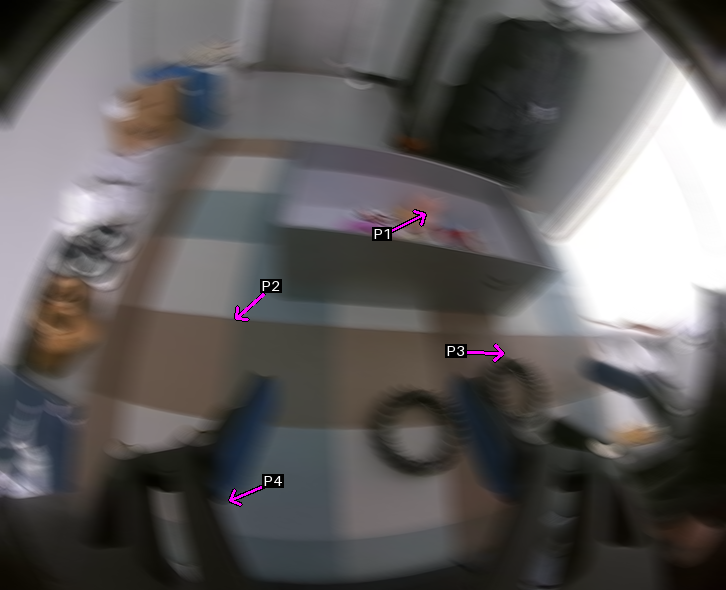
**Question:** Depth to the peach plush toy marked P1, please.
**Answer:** 217 millimetres.

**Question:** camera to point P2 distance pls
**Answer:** 159 millimetres.

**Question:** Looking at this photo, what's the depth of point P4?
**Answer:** 107 millimetres.

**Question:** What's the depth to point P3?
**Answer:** 192 millimetres.

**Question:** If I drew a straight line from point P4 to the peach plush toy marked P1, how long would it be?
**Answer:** 238 millimetres.

